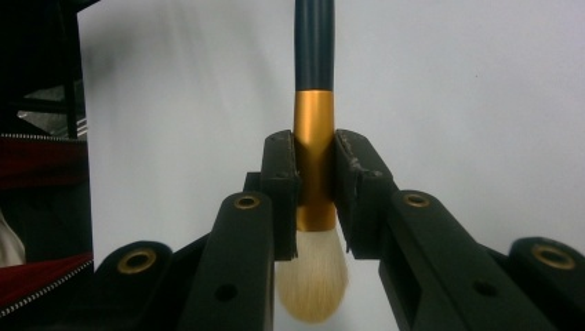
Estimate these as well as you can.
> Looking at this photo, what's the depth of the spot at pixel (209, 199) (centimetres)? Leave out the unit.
23.6
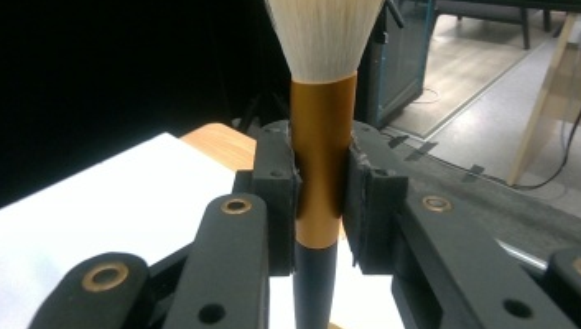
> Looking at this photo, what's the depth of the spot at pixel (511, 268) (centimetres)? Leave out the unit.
5.8
